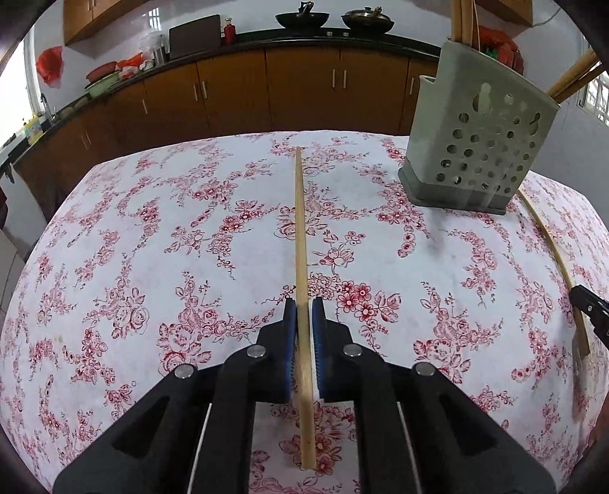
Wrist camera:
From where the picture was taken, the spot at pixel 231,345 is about 4.5 in away.
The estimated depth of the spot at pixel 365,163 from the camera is 8.8 in.
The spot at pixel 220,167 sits 8.6 in from the camera.
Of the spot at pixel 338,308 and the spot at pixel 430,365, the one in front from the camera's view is the spot at pixel 430,365.
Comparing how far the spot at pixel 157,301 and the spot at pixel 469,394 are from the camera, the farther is the spot at pixel 157,301.
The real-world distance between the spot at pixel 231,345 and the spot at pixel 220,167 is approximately 7.0 in.
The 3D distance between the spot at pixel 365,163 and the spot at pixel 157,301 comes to 8.7 in.
